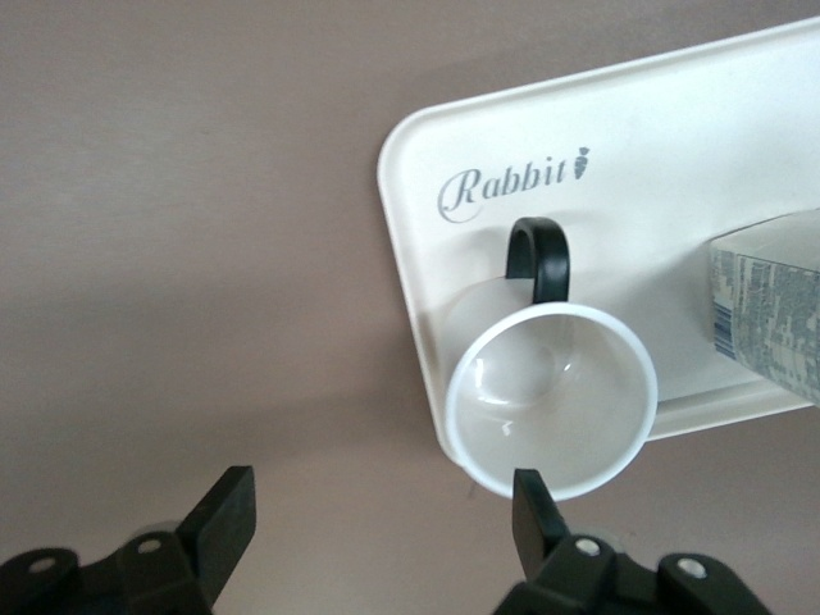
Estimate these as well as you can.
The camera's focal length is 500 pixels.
If this photo were printed and then turned round through a half circle, which side would the cup be on, left or right?
Left.
Which of the cup or the black handle survives longer if the picture is cropped downward from its top?
The cup.
